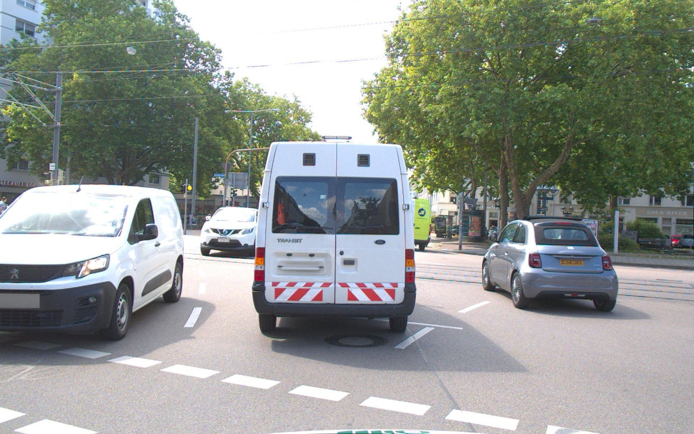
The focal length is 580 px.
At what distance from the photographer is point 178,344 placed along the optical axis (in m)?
6.75

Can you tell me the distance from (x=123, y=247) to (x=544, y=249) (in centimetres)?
649

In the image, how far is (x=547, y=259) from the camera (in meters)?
9.62

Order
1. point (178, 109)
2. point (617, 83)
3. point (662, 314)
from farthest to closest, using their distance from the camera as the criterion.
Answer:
point (178, 109), point (617, 83), point (662, 314)

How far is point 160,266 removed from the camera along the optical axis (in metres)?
8.20

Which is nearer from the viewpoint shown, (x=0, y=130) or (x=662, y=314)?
(x=662, y=314)

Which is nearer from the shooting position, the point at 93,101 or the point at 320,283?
the point at 320,283

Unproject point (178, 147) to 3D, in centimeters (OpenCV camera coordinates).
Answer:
(-1544, -555, 5156)

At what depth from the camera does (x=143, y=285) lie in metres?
7.48

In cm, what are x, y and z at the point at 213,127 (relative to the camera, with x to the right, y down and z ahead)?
(-1327, -783, 5579)

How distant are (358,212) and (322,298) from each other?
114 inches

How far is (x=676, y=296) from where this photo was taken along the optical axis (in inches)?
484

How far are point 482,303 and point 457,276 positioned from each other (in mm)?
4610

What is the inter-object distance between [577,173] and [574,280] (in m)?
37.2

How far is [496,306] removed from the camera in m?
10.1

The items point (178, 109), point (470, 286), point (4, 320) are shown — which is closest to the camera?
point (4, 320)

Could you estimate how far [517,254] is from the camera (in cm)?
981

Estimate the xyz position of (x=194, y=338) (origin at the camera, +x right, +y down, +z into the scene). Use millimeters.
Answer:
(-1888, 1425, 6974)

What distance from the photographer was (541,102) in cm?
3242

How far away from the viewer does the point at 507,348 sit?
6914 mm

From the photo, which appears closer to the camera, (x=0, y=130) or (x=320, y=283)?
(x=320, y=283)

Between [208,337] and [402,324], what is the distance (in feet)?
7.80

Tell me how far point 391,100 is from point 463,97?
175 inches
